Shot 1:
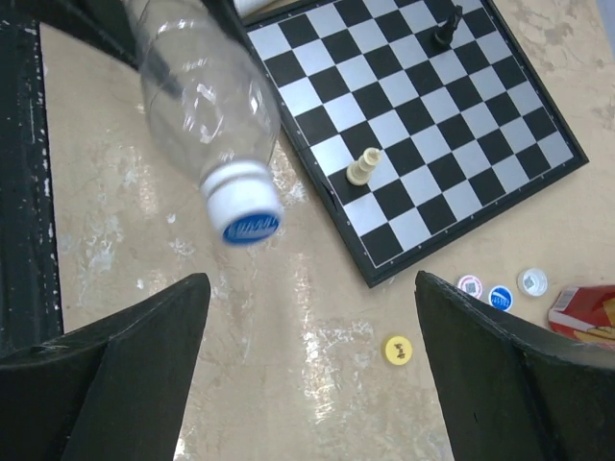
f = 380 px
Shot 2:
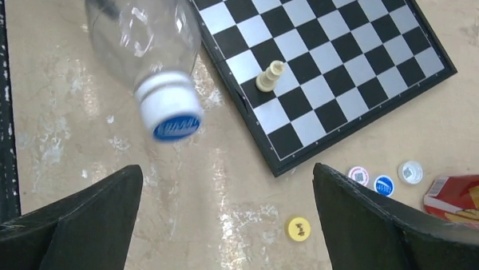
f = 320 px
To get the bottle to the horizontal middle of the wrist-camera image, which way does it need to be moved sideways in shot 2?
right
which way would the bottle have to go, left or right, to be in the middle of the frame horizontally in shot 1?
right
